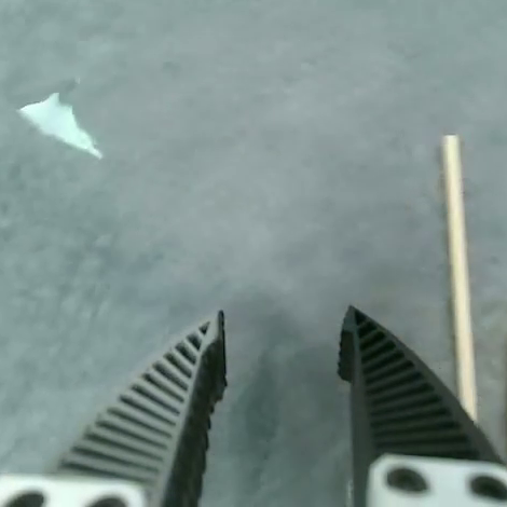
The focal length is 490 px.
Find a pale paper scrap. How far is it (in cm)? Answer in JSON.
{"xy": [59, 125], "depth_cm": 19.0}
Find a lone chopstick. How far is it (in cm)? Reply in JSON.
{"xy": [458, 259], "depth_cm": 20.4}
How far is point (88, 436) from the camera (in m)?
0.085
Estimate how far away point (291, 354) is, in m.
0.182
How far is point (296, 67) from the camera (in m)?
0.220
